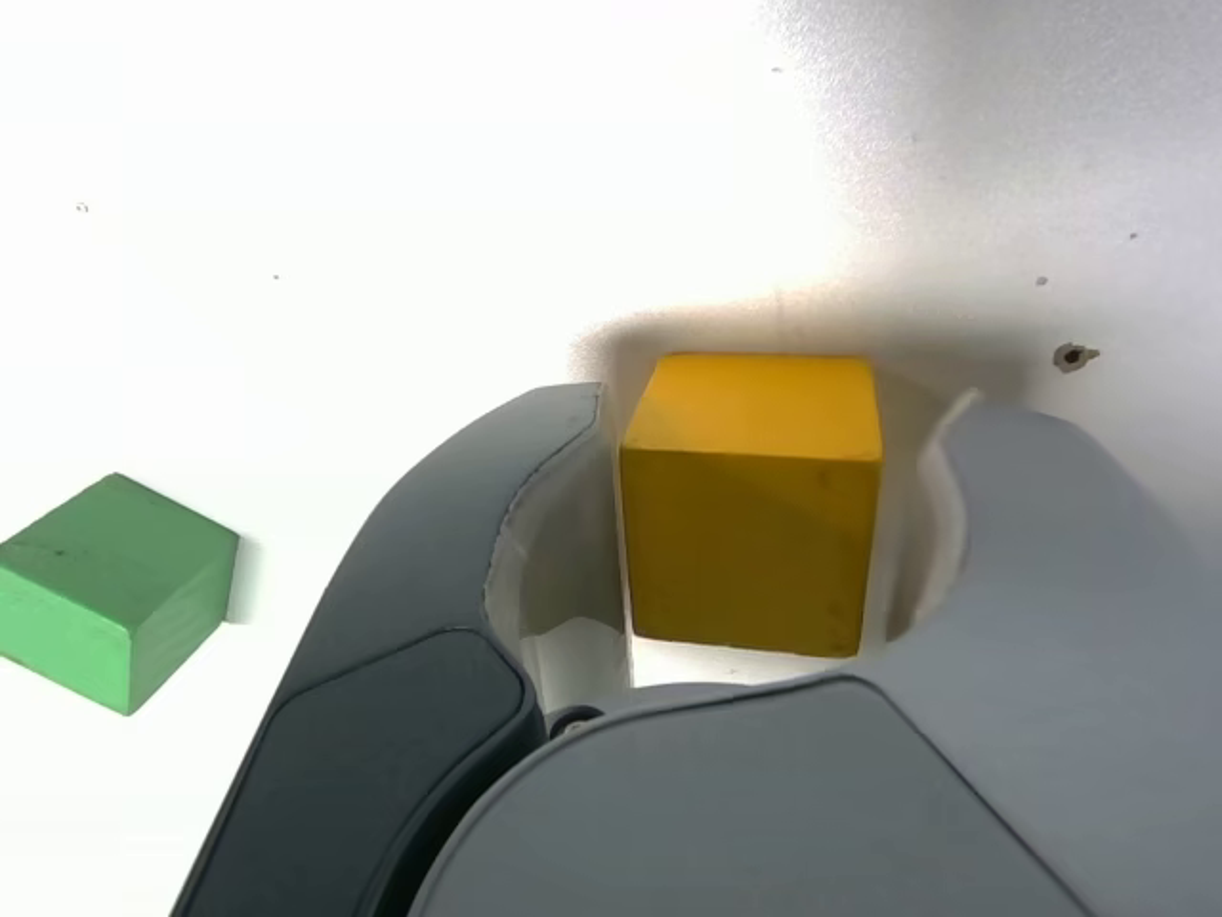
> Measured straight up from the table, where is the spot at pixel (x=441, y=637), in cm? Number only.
9.0
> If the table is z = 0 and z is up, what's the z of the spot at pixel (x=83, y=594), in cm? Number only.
3.5
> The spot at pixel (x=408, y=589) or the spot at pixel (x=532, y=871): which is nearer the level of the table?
spot at pixel (x=408, y=589)
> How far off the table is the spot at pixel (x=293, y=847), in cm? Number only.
11.2
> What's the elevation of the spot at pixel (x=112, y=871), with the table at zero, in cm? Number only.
0.0
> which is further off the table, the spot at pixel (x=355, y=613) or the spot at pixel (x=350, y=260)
spot at pixel (x=355, y=613)
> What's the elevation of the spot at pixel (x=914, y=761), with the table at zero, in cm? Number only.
9.9
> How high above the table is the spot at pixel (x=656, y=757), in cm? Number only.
10.2
